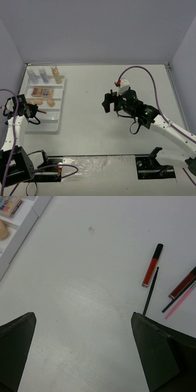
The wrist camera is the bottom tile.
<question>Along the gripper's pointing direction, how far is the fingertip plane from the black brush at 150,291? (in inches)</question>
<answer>5.7 inches</answer>
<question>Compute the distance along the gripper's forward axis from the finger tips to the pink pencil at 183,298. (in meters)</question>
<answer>0.123 meters</answer>
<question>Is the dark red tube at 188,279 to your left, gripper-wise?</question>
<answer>no</answer>
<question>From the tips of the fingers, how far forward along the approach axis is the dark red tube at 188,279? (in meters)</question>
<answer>0.152 meters</answer>
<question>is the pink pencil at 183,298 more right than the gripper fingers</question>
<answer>yes</answer>
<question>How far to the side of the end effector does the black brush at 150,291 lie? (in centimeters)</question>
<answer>14.4 centimeters to the right</answer>
